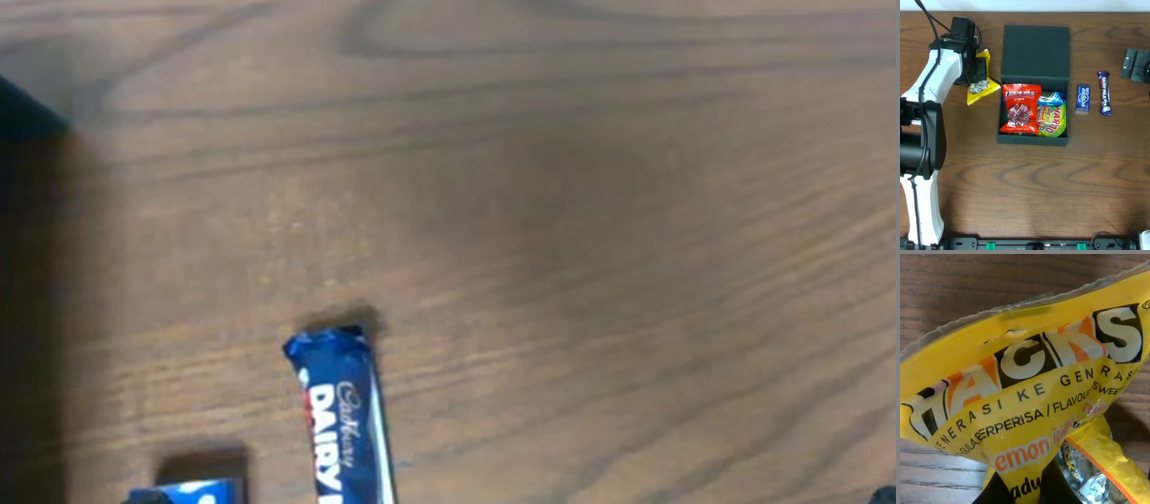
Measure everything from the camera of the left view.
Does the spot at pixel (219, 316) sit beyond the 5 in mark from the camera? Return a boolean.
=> True
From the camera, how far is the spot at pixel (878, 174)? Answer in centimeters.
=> 32.0 cm.
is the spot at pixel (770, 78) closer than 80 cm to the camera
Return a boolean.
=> True
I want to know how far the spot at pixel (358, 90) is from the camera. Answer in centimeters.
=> 35.1 cm.
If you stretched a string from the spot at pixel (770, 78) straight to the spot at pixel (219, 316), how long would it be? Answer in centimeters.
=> 28.9 cm.
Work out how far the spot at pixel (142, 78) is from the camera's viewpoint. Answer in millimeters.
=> 360 mm.
